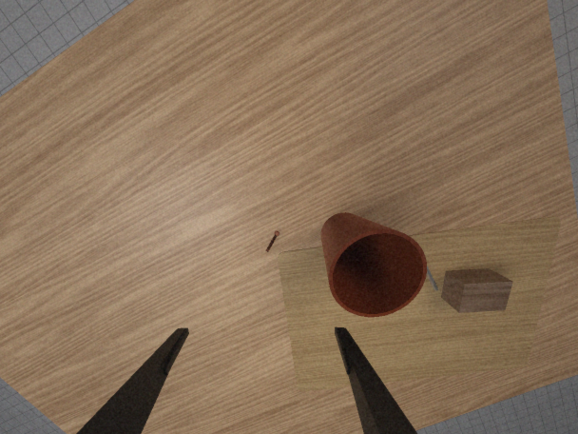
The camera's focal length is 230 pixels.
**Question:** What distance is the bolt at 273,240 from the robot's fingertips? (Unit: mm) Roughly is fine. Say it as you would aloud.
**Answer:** one hundred forty millimetres

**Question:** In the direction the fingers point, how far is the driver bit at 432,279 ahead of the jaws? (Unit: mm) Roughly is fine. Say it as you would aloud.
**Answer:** one hundred forty millimetres

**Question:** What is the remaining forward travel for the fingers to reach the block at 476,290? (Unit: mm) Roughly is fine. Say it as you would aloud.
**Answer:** one hundred fourteen millimetres

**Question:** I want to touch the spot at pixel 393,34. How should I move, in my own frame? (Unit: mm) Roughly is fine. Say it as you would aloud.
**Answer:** right: one hundred seventeen millimetres / up: two hundred ten millimetres / forward: one hundred forty-six millimetres

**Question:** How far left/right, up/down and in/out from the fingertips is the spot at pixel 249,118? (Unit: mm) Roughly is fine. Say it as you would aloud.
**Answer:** left: twenty-one millimetres / up: one hundred thirty-eight millimetres / forward: one hundred forty-four millimetres

